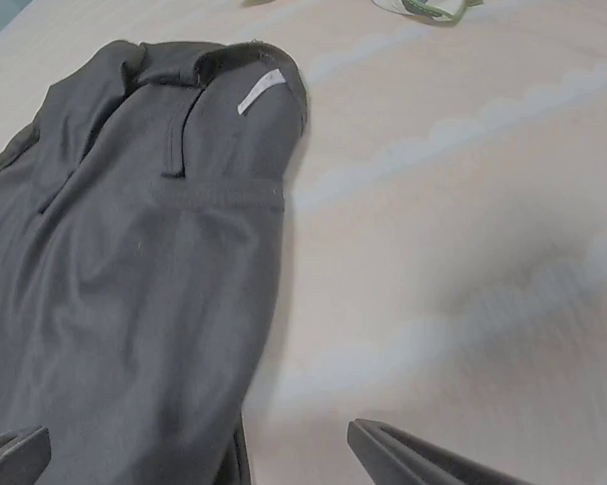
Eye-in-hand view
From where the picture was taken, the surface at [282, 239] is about 14.7 centimetres away.
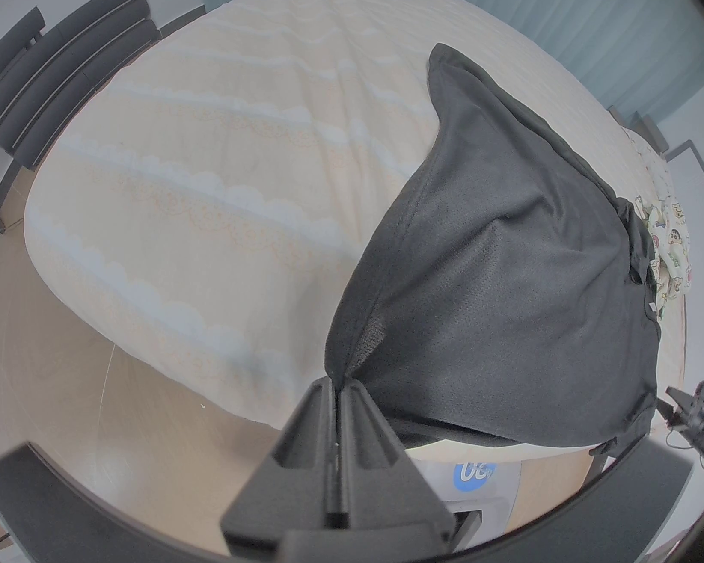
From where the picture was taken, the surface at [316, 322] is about 11.1 centimetres away.
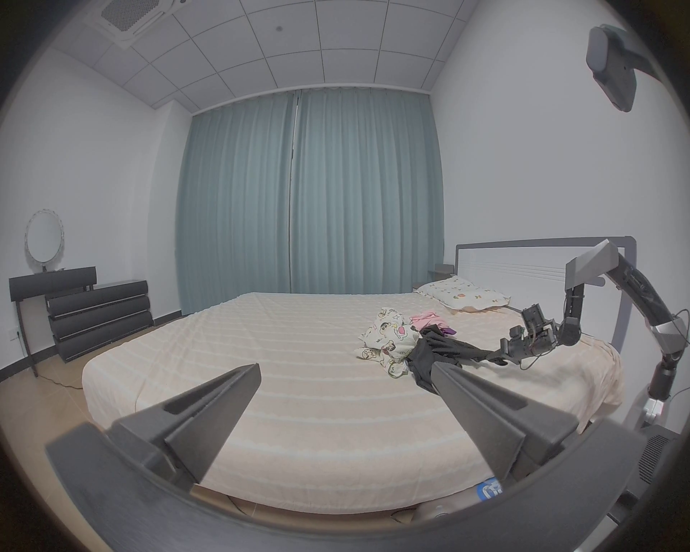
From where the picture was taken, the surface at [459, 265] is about 157.1 centimetres away.
